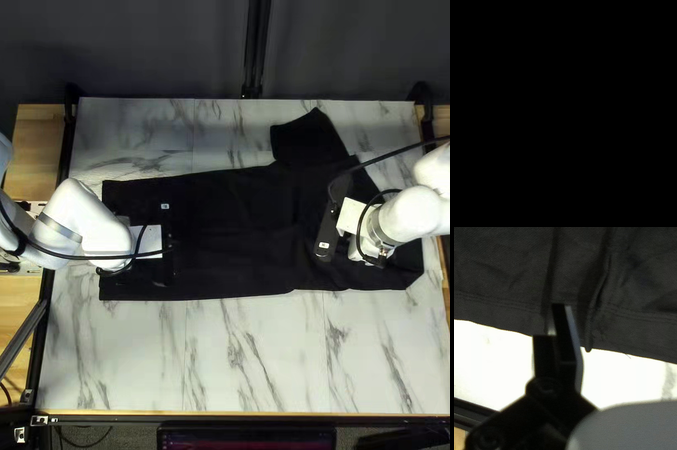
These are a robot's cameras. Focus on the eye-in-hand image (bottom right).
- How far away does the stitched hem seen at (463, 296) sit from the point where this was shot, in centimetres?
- around 23.1 centimetres
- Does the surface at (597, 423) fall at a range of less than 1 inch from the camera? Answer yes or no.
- no
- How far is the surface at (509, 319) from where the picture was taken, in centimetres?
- around 23.5 centimetres
